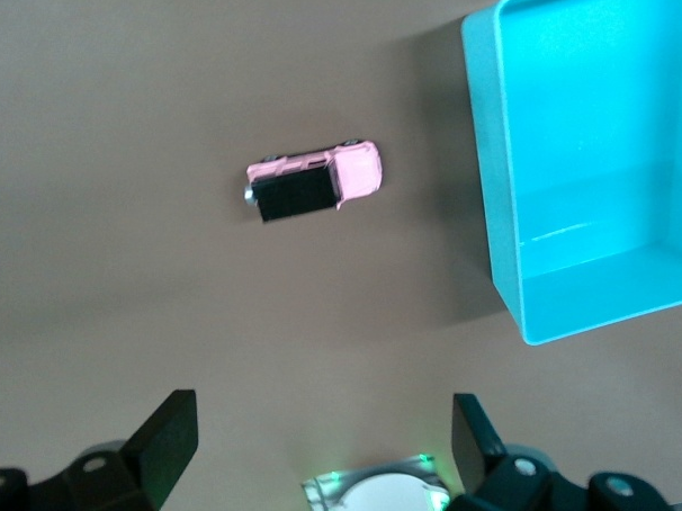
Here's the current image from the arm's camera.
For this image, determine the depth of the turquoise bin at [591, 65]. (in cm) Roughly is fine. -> 43 centimeters
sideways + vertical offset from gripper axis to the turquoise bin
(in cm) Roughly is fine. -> right by 24 centimeters; up by 20 centimeters
